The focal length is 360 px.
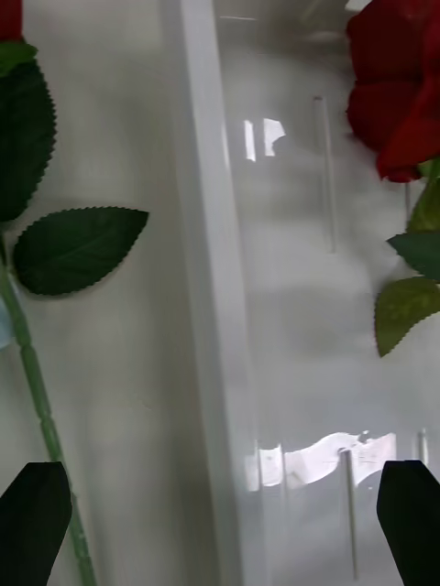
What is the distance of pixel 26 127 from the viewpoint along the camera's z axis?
0.435 ft

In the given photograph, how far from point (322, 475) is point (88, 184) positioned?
0.594 feet

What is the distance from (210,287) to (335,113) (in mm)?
118

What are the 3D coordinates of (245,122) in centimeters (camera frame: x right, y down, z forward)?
(1.4, -8.0, 16.6)

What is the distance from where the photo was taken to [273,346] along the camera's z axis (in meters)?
0.175

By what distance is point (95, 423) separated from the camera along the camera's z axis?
0.157 m

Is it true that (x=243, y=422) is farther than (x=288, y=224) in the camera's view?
No

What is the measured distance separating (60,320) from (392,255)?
16.6cm

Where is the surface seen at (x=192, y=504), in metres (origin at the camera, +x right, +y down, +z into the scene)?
(-0.011, 0.101, 0.172)

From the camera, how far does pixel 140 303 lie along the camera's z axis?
159 mm

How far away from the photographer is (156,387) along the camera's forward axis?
0.164m

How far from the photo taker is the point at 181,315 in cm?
16.5

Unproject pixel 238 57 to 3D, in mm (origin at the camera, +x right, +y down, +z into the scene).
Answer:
(11, -109, 163)

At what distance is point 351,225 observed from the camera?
0.183 meters

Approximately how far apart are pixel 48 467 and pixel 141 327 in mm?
76

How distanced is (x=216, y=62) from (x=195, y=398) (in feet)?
0.451

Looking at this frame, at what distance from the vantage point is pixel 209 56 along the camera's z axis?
122 millimetres

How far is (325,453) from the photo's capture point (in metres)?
0.185

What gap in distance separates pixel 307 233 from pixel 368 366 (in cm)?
7.7

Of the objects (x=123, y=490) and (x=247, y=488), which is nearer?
(x=247, y=488)

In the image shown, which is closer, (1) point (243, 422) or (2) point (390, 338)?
(1) point (243, 422)
